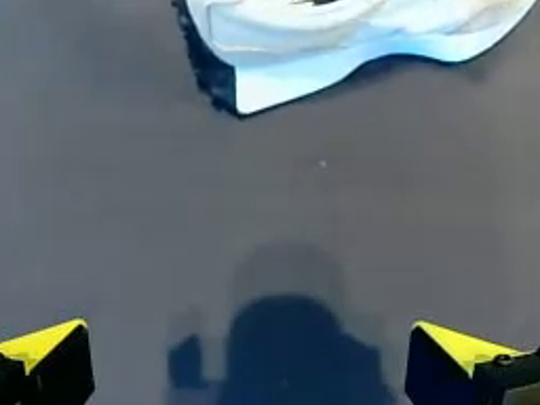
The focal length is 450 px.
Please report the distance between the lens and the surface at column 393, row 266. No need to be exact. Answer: 26 centimeters
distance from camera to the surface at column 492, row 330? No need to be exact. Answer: 25 centimeters
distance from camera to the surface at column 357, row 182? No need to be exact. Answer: 27 centimeters
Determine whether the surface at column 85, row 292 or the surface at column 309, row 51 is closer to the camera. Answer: the surface at column 309, row 51
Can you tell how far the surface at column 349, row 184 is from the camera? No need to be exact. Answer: 27 centimeters
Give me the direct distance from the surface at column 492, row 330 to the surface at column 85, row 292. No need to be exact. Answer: 27 centimeters
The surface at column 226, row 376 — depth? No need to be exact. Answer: 26 centimeters
